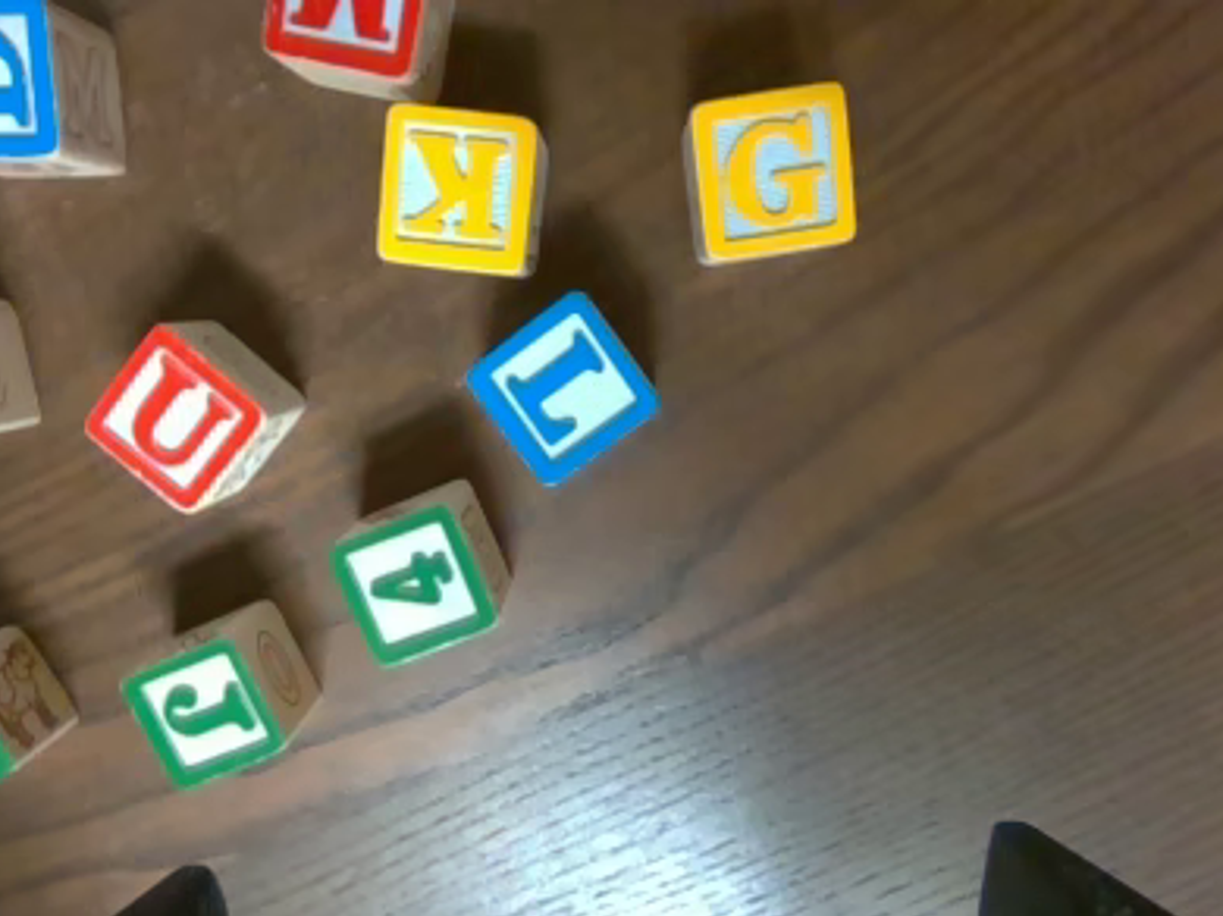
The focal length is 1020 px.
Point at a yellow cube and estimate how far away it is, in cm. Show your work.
Pixel: (763, 139)
Edge pixels: (686, 185), (851, 162)
Apparent size = sqrt((851 - 686)^2 + (185 - 162)^2) = 167 px
True size: about 3.2 cm
Distance from the camera = focal length * true size / apparent size = 1020 * 3.2 / 167 = 19.5 cm
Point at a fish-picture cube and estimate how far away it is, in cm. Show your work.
Pixel: (421, 575)
Edge pixels: (393, 506), (452, 644)
Apparent size = sqrt((452 - 393)^2 + (644 - 506)^2) = 150 px
True size: about 3.3 cm
Distance from the camera = focal length * true size / apparent size = 1020 * 3.3 / 150 = 22.4 cm
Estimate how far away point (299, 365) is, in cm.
24.3
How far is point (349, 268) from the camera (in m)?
0.237
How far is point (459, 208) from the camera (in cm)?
20.3
